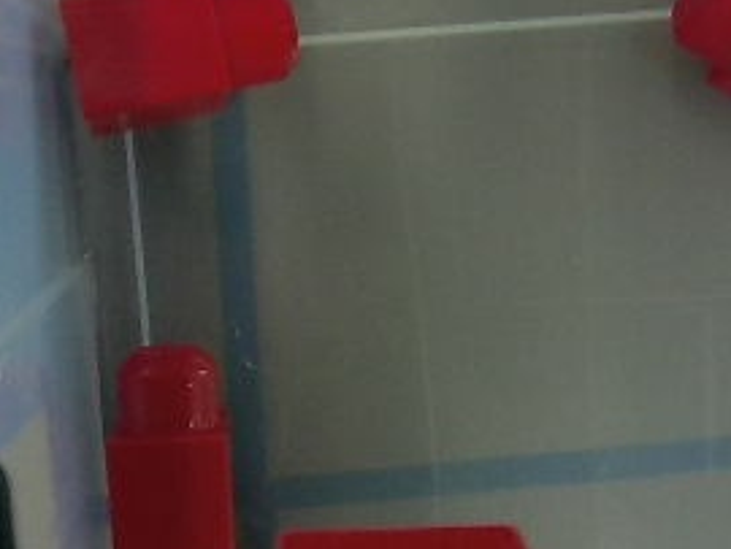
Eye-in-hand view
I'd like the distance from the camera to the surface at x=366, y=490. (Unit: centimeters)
35.6 centimeters

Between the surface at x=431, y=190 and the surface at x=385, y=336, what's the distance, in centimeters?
4.3 centimeters

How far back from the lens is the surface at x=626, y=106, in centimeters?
35.6 centimeters

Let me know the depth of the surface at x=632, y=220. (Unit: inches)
14.2 inches

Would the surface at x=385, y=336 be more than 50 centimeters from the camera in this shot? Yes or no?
no

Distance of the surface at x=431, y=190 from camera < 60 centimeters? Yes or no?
yes

